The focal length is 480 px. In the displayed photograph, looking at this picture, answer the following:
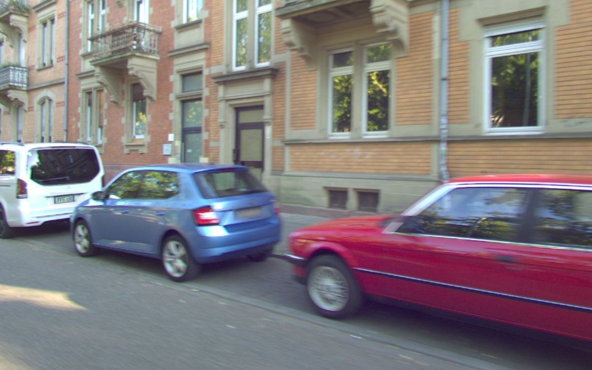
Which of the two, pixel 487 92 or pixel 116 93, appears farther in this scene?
pixel 116 93

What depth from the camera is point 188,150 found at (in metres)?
15.4

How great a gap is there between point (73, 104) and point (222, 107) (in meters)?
9.56

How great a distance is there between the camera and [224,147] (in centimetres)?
1344

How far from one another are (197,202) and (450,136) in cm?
564

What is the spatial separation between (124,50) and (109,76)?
6.49ft

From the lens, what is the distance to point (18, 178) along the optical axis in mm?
8792

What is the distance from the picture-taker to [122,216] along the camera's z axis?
6.68 metres

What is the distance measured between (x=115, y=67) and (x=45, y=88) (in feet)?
22.1

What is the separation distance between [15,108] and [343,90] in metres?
19.1

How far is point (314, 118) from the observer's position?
37.0ft

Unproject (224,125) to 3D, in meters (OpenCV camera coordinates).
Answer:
(-2.04, -1.65, 13.38)

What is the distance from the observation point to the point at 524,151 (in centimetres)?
854

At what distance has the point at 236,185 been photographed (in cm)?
626

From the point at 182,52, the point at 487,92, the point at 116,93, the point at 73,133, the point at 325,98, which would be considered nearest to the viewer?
the point at 487,92

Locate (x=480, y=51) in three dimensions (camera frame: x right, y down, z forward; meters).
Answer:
(3.49, -2.46, 9.04)

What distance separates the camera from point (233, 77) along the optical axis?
12750 millimetres

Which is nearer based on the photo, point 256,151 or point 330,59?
point 330,59

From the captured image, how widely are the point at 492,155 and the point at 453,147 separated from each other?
0.73 metres

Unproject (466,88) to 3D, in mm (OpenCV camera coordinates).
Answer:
(3244, -1788, 9136)

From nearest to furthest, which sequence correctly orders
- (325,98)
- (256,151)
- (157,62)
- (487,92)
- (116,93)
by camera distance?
(487,92) → (325,98) → (256,151) → (157,62) → (116,93)

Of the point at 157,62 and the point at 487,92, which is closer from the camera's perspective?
the point at 487,92

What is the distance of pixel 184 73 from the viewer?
14.7m
